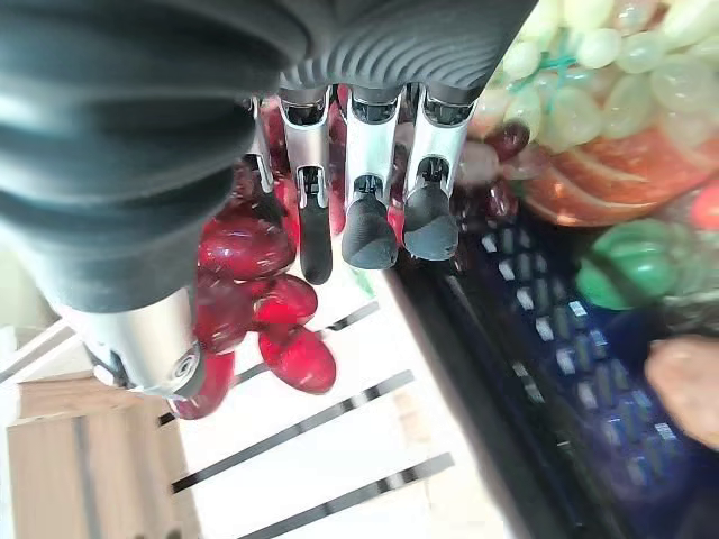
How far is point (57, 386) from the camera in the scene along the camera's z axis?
338mm

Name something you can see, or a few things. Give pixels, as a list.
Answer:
- red grapes (242,241)

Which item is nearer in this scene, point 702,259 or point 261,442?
point 702,259

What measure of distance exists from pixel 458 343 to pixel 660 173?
0.164 m

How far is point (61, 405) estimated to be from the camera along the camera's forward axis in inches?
13.30

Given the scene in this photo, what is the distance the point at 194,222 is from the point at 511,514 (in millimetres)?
201

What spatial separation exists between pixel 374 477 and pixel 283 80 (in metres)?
0.339

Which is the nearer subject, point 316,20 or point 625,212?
point 316,20

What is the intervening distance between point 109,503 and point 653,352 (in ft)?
1.666

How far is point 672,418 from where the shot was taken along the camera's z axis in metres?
0.276

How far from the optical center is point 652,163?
0.217 meters

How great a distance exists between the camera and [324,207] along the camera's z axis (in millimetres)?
133

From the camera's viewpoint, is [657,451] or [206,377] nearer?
[206,377]

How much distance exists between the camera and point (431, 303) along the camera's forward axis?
226mm

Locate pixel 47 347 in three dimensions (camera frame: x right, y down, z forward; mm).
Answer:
(-265, 57, 319)

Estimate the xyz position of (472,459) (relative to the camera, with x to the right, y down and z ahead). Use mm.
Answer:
(68, 90, 182)

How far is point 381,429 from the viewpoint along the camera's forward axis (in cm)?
33.0

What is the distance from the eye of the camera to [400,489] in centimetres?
31.4
